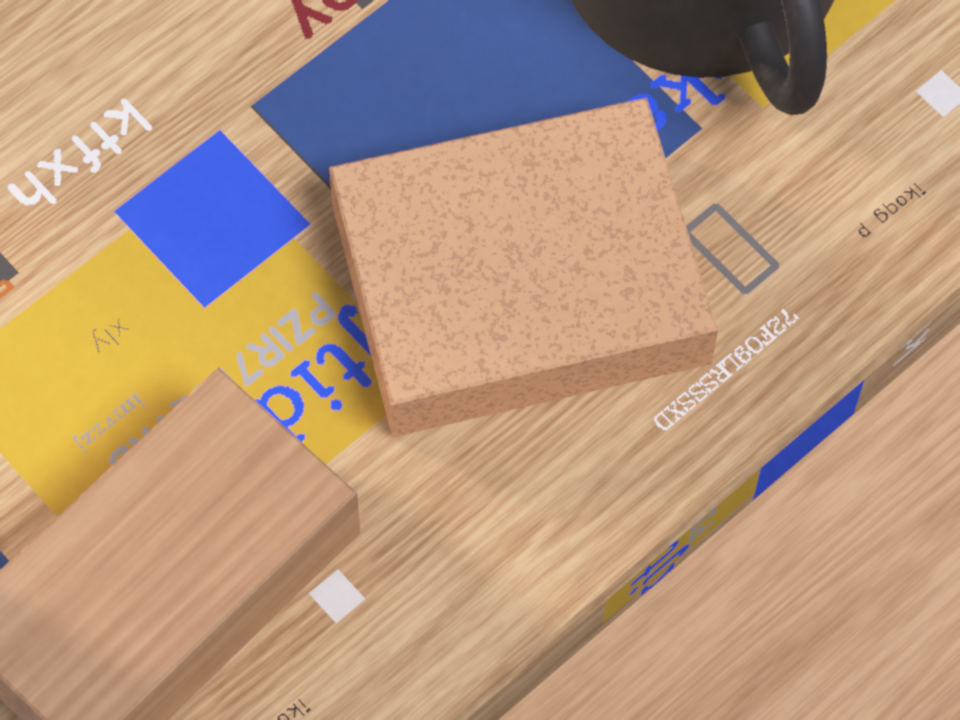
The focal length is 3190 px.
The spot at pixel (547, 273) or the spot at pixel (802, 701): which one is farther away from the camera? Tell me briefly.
It's the spot at pixel (802, 701).
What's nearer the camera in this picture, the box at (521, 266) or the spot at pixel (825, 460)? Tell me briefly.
That's the box at (521, 266).
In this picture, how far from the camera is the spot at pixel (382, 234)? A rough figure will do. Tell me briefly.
Approximately 34 inches.
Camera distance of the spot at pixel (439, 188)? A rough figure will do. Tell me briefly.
Its depth is about 34 inches.
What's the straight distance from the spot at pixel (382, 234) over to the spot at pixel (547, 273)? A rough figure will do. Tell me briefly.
It comes to 2 inches.
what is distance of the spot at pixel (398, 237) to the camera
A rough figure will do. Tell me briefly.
It's 34 inches away.
